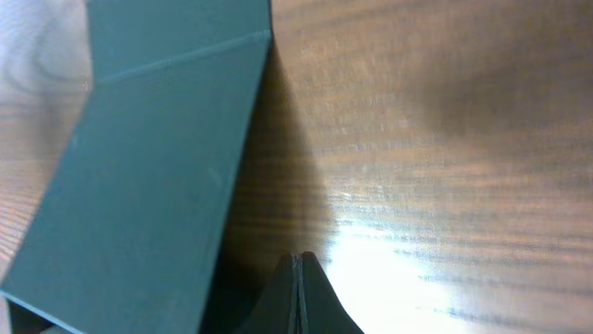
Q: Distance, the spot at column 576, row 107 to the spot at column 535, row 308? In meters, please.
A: 0.085
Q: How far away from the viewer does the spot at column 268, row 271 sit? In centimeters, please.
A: 19.6
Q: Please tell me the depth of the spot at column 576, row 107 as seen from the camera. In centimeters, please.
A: 11.6
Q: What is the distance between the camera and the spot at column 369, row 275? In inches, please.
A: 6.4
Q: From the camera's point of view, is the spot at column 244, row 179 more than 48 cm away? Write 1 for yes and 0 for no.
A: 0
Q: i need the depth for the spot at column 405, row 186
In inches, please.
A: 5.9
